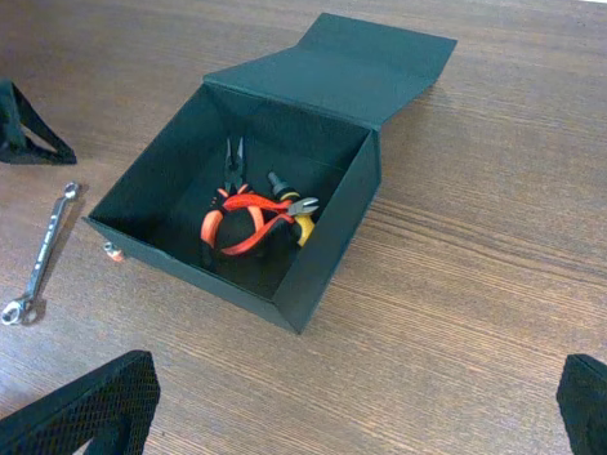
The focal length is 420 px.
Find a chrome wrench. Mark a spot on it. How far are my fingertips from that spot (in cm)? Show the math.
Where the fingertips would meet: at (356, 375), depth ≈ 9.5 cm
Chrome wrench: at (18, 307), depth ≈ 41.0 cm
Ahead = object depth - fingertip depth = 41.0 - 9.5 = 31.5 cm
Right of the fingertips ≈ -33.5 cm
Down from the fingertips ≈ 5.0 cm
Straight-line distance = √(ahead² + right² + down²) = √(31.5² + (-33.5)² + 5.0²) = 46.3 cm
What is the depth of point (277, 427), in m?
0.34
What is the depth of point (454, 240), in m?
0.41
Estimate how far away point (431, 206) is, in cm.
42.5
